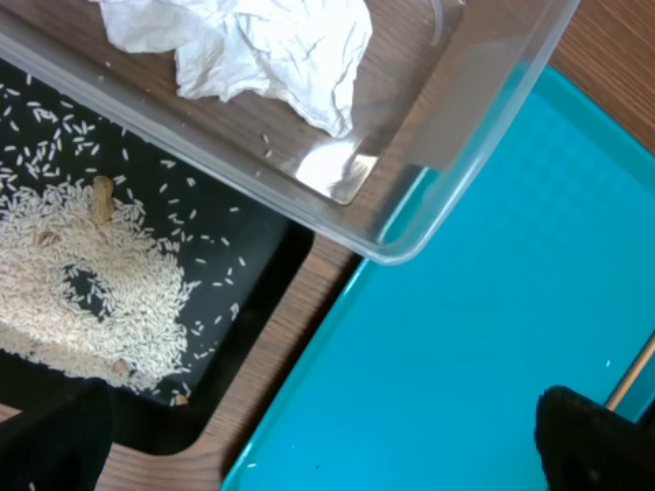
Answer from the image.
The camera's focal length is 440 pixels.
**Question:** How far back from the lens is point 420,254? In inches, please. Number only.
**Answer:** 12.8

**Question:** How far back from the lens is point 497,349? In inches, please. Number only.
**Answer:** 14.0

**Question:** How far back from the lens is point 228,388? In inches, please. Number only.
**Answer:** 12.3

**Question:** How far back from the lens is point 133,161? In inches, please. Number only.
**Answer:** 10.7

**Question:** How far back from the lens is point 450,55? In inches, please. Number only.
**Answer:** 11.8

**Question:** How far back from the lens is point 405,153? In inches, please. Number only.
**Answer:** 12.0

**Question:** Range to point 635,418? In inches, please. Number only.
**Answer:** 15.5

